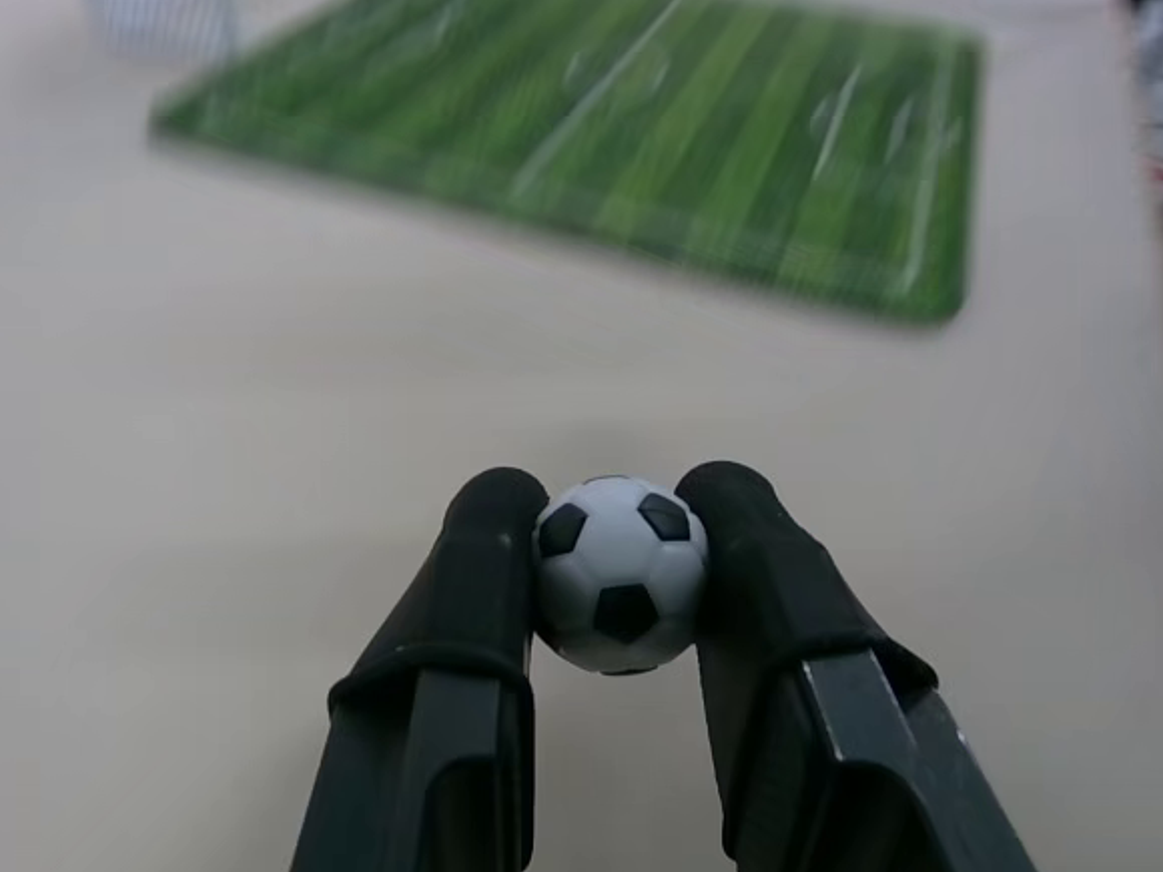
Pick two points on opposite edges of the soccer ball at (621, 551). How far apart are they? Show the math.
Actual size: about 2.1 cm
Endpoints: (617, 475), (629, 671)
Apparent size = sqrt((629 - 617)^2 + (671 - 475)^2) = 196 px
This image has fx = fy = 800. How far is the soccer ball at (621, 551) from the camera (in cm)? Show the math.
Distance = focal length * actual size / apparent size = 800 * 2.1 / 196 = 8.6 cm
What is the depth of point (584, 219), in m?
0.216
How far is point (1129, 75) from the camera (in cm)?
27.4
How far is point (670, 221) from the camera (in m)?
0.214
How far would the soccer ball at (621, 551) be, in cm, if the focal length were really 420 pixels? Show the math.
Distance = focal length * actual size / apparent size = 420 * 2.1 / 196 = 4.5 cm
